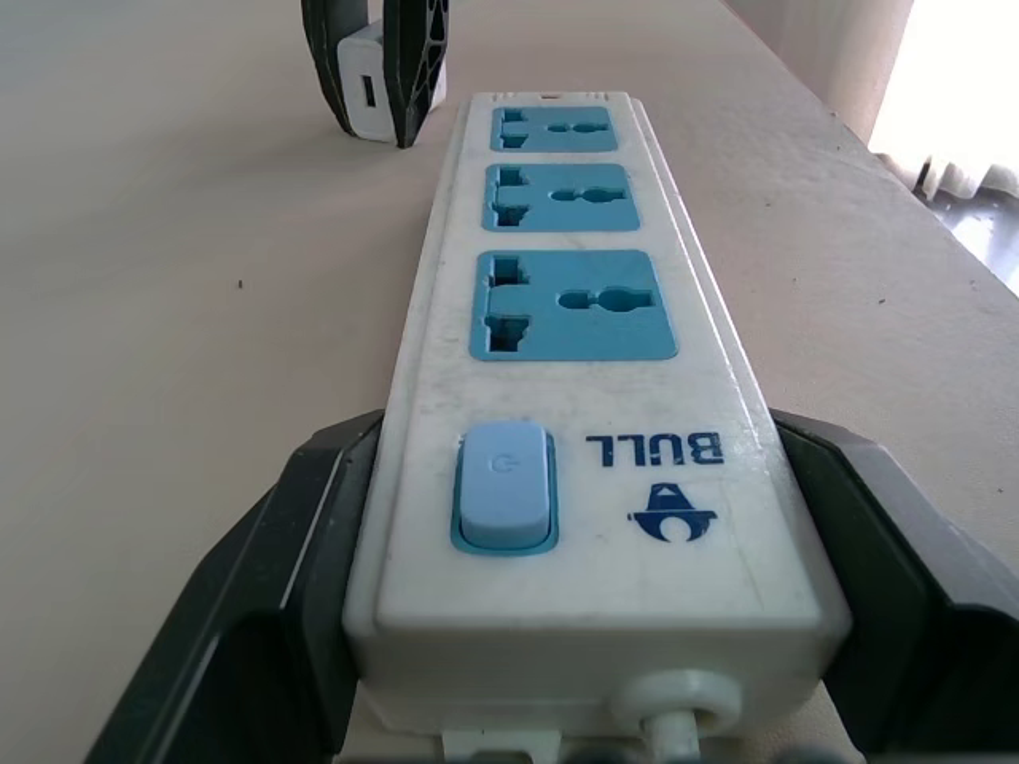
Input: Distance of the blue switch relative to the charger (mm)?
Output: around 210 mm
Input: which one closer to camera, the charger or the blue switch?
Output: the blue switch
Input: the blue switch how wide
Use mm.
Output: around 12 mm
